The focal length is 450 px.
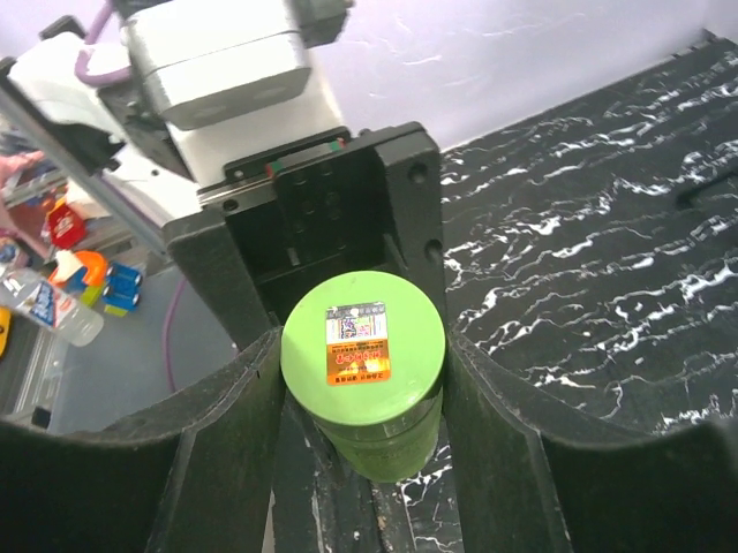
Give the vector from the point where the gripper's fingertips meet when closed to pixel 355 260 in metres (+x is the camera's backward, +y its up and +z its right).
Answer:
(-0.057, 0.029, -0.005)

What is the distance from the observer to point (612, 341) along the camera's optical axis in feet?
1.672

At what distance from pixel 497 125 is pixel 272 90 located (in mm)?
760

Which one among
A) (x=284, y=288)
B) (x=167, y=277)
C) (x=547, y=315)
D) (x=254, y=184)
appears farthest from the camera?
(x=167, y=277)

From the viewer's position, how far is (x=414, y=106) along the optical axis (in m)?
0.774

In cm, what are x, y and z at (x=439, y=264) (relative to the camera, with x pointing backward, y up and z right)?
(-18.2, 0.7, 2.8)

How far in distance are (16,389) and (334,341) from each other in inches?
36.63

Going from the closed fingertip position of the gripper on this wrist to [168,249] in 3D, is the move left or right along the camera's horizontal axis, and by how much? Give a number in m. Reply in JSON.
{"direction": "left", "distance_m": 0.064}

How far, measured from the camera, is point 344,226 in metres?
0.188

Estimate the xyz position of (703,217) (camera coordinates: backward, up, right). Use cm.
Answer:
(-56.2, 8.0, 42.0)

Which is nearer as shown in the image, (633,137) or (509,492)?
(509,492)

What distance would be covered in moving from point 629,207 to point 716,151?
0.149 meters

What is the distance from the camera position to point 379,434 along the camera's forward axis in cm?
12.7

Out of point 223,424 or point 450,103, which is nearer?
point 223,424

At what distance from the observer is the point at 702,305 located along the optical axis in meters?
0.500

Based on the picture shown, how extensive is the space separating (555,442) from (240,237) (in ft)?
0.475

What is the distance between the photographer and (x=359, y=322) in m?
0.134

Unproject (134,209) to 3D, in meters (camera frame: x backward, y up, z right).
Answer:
(-0.777, 0.125, -0.407)

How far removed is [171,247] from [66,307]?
0.757 m

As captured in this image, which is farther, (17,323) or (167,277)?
(17,323)

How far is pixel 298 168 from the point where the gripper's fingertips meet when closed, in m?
0.064

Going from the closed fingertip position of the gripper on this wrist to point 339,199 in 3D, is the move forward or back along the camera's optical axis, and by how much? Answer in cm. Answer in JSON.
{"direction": "forward", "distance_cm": 2.7}

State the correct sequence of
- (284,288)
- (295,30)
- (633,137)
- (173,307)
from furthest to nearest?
(173,307) → (633,137) → (284,288) → (295,30)

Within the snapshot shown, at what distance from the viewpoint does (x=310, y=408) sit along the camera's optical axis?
123 millimetres

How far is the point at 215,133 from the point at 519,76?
0.757 metres

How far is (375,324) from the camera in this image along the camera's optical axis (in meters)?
0.133

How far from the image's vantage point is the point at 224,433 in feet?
0.271
